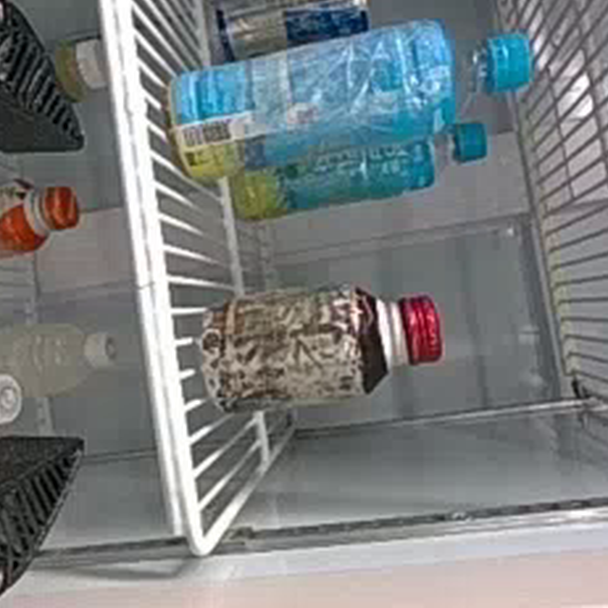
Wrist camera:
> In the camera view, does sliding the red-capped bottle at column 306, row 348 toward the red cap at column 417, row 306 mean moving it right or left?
Right.
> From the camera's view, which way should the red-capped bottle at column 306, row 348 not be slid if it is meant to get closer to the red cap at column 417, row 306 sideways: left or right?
Left.
